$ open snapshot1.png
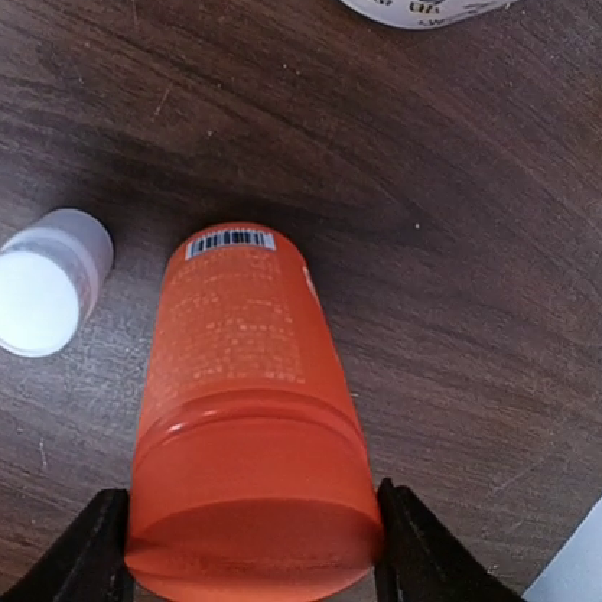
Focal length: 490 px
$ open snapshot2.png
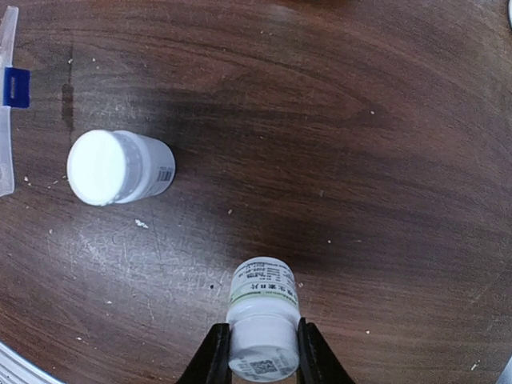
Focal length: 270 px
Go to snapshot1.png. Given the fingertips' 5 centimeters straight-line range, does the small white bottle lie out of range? Yes.
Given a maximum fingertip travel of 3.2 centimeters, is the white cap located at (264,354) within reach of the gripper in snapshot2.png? Yes.
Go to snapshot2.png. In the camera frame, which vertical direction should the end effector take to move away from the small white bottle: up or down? Down.
